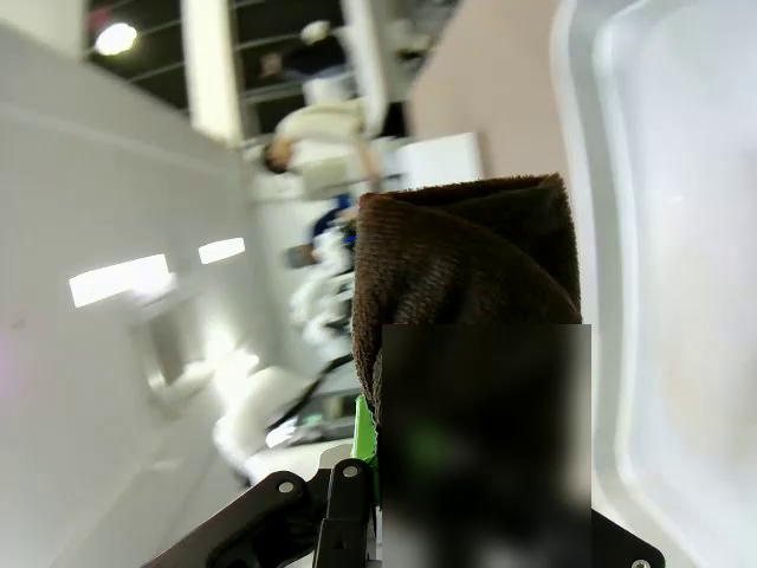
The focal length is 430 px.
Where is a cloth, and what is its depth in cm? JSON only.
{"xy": [472, 271], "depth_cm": 12.1}
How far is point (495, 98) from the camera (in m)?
0.434
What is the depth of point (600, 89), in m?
0.229
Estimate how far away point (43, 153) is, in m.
1.721
